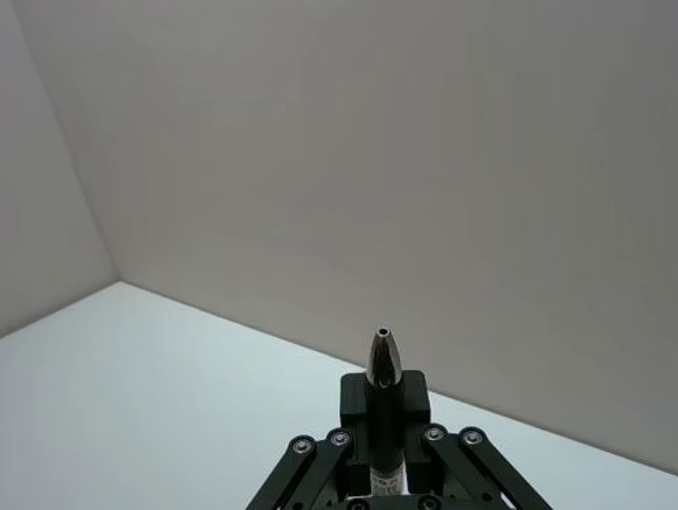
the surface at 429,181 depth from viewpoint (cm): 38.5
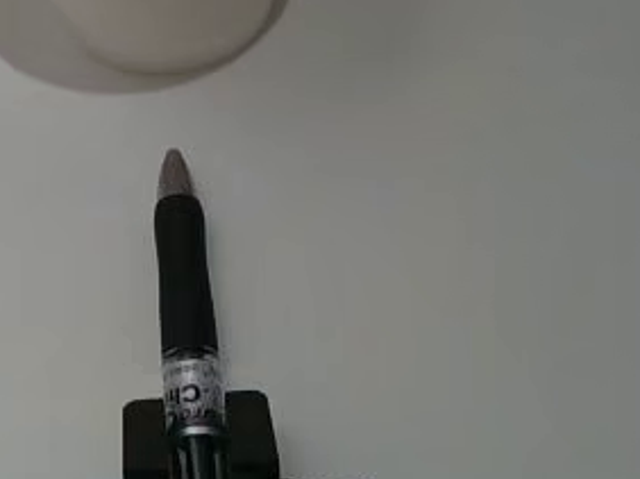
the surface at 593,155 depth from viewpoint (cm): 23.1
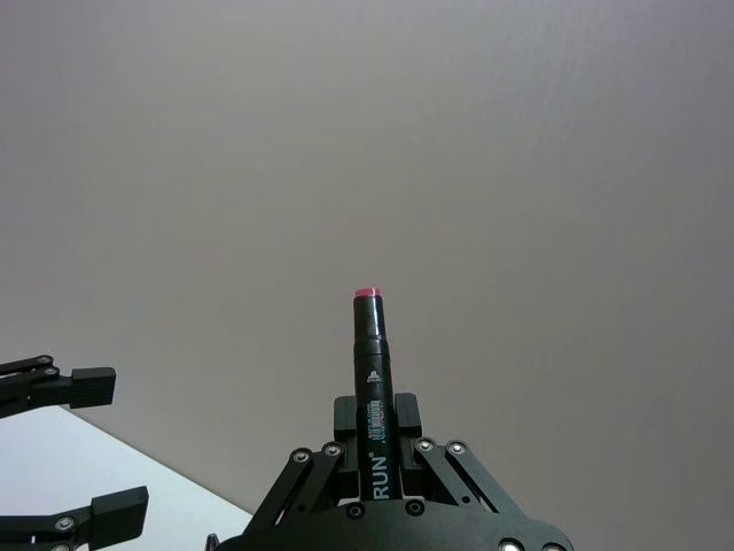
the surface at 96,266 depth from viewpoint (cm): 49.4
